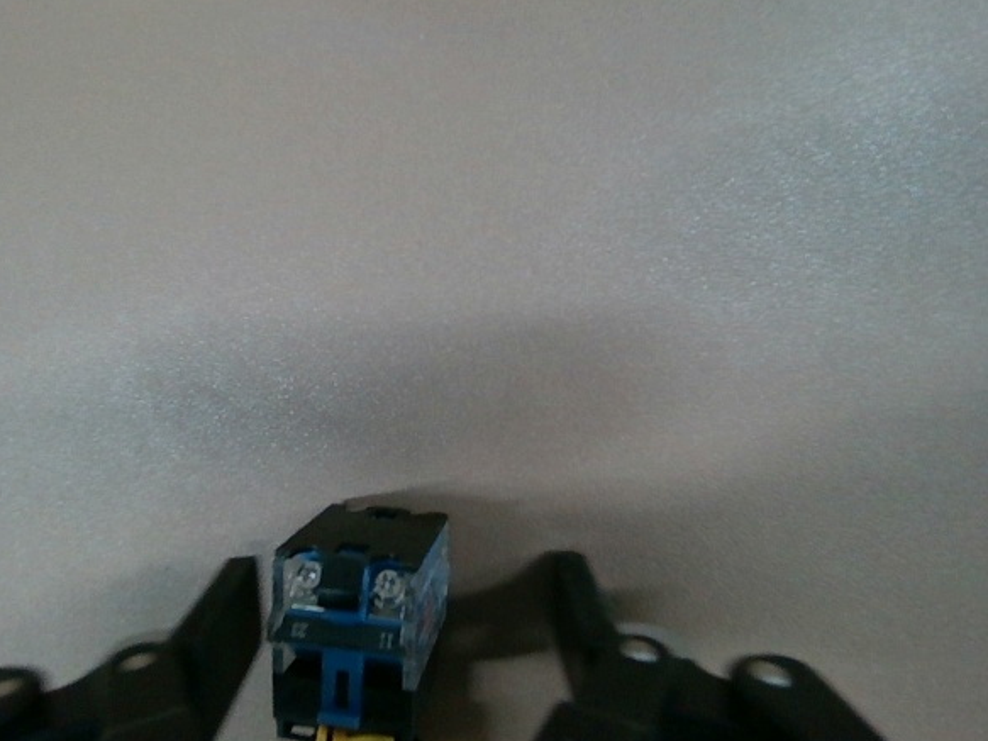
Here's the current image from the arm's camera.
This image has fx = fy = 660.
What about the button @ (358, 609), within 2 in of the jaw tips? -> Yep
